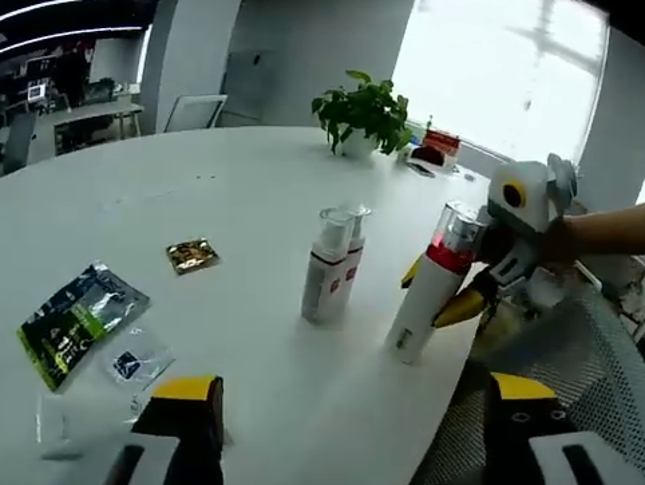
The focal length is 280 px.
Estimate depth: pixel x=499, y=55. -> 1.652 m.
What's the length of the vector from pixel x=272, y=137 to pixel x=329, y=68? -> 1.969 m.
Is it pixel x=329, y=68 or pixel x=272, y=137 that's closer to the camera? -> Pixel x=272, y=137.
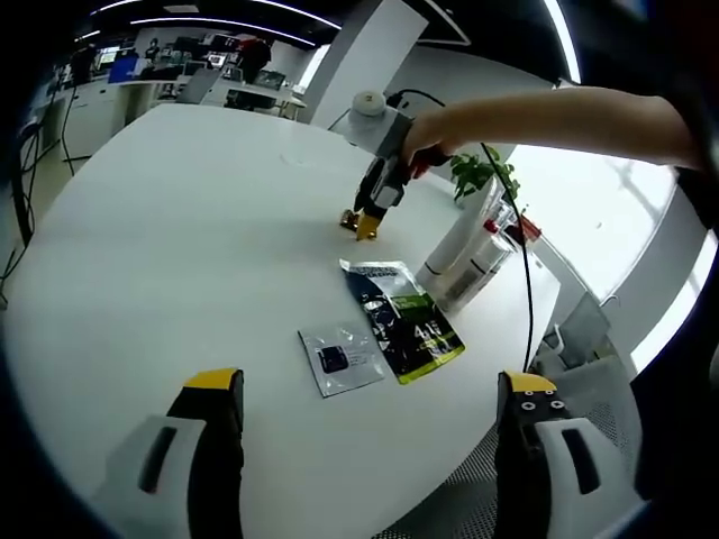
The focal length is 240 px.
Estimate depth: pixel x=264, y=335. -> 0.177 m.
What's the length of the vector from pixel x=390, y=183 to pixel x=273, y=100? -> 3.320 m.
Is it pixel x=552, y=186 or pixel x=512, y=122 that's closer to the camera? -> Pixel x=512, y=122.
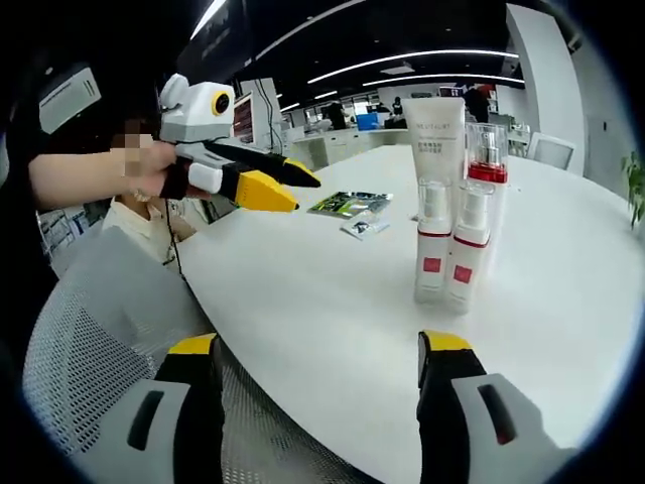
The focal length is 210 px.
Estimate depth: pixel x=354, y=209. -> 0.420 m.
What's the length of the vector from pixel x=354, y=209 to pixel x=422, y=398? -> 0.381 m.
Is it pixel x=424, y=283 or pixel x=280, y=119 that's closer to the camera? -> Pixel x=424, y=283.
